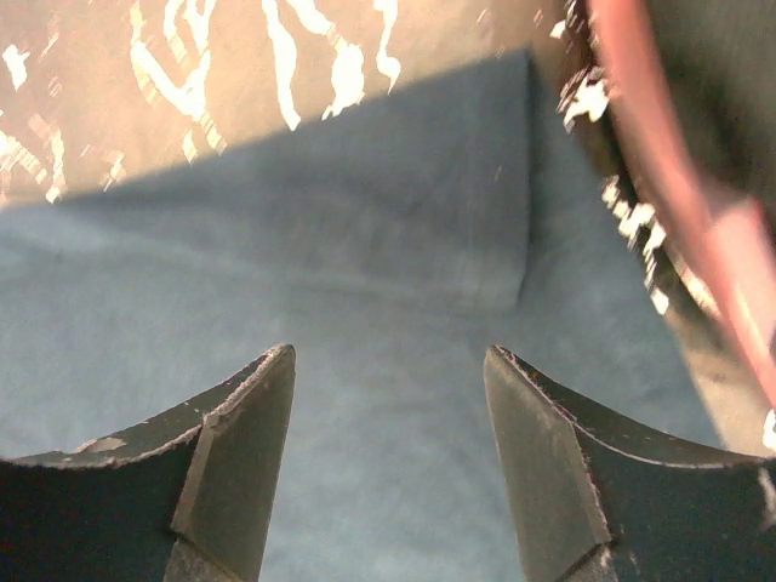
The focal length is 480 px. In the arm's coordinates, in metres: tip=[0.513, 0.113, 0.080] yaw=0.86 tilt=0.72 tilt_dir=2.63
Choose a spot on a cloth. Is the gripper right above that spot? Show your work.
Cloth: pixel (427, 227)
Where the gripper would land: (414, 314)
Gap right in the image: about 0.006 m
Gap up in the image: about 0.039 m
Image right, in the arm's axes = (cos(yaw), sin(yaw)) = (cos(0.86), sin(0.86)) = (0.652, 0.758)
Image up, in the arm's axes = (-sin(yaw), cos(yaw)) = (-0.758, 0.652)
Move = gap right * image right + gap up * image up = 0.006 * (0.652, 0.758) + 0.039 * (-0.758, 0.652) = (-0.026, 0.030) m
Goal = tip + move = (0.513, 0.113) + (-0.026, 0.030) = (0.487, 0.143) m
Distance to move = sqrt((-0.026)^2 + 0.030^2) = 0.040 m
Lined up (within 0.02 m)? 0.040 >= 0.02, so no
